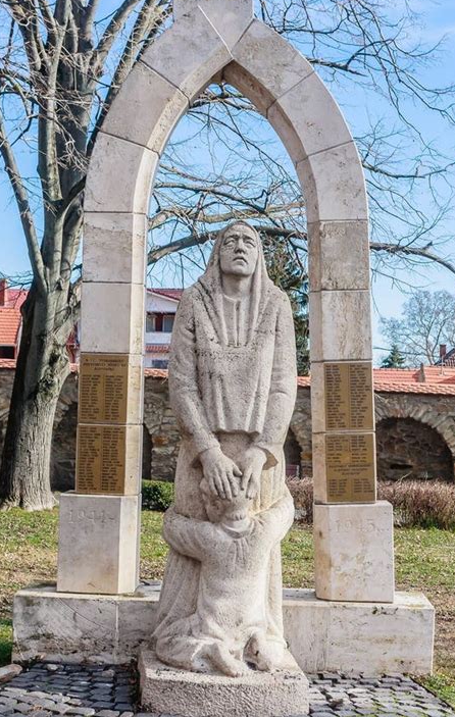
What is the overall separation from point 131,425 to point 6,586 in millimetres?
3363

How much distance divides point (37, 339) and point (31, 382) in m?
0.68

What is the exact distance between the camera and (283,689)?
3.90 metres

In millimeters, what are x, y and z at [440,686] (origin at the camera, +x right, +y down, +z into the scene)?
(1270, 1962, 4625)

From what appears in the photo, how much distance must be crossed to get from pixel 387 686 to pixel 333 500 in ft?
3.78

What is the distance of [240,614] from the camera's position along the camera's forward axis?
415cm

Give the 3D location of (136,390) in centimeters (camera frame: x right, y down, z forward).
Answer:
(-61, 21, 517)

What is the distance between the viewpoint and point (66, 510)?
5040 millimetres

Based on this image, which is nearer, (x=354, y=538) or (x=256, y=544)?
(x=256, y=544)

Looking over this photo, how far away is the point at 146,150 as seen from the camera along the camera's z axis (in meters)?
5.32

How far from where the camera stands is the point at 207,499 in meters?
4.38

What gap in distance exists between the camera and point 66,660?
4.83 metres

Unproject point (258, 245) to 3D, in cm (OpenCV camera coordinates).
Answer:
(20, -72, 485)

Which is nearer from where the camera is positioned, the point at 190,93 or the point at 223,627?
the point at 223,627

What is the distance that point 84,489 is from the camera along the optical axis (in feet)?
16.7

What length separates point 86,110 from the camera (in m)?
11.1

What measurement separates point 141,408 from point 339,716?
229 centimetres

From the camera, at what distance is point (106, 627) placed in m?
4.85

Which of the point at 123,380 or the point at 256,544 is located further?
the point at 123,380

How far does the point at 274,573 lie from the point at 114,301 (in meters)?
2.07

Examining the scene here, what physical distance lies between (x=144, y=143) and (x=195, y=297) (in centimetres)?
128
